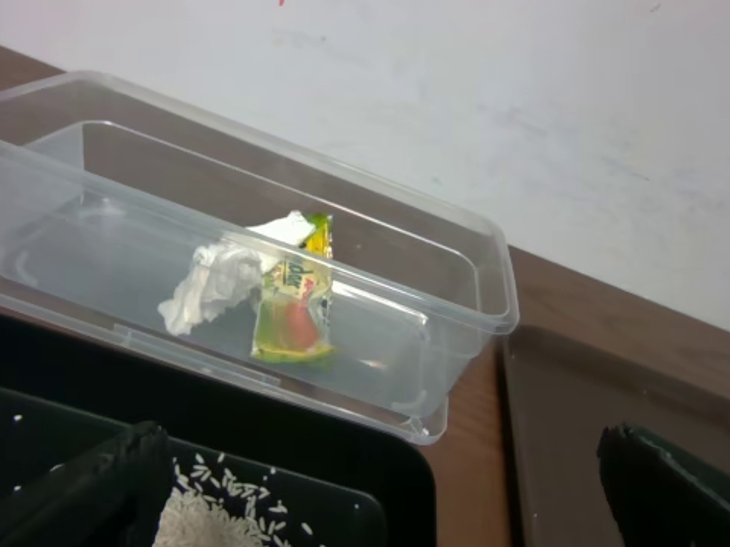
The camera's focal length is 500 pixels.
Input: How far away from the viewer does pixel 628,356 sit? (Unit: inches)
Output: 19 inches.
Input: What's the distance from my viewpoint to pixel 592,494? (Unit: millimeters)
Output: 325 millimeters.
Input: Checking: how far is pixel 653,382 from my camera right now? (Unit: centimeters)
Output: 45 centimeters.
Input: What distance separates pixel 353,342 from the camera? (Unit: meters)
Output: 0.29 meters.
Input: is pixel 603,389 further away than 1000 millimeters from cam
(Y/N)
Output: N.
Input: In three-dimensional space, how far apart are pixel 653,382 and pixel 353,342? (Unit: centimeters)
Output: 33 centimeters.
